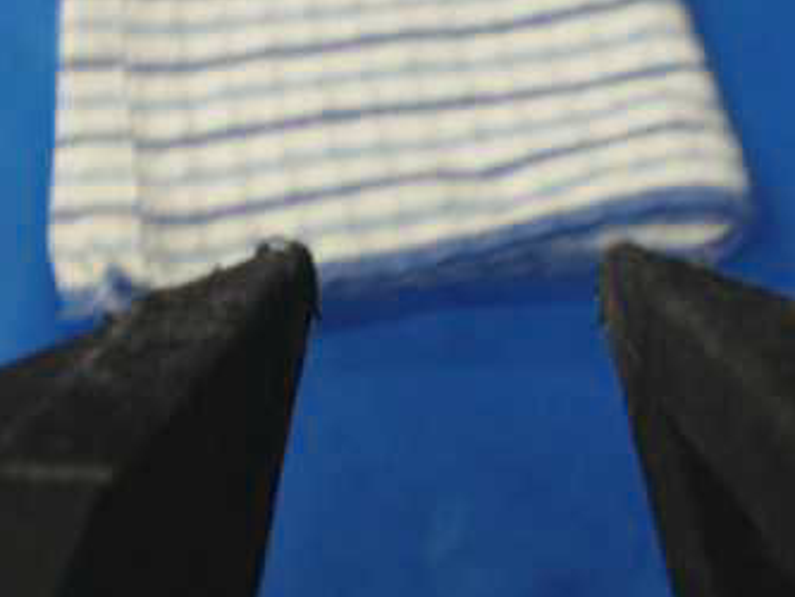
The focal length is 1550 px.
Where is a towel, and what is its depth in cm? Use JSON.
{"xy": [387, 91], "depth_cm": 42.9}
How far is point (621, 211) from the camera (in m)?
0.393
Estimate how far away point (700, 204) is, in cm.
39.8
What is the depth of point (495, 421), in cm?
37.8
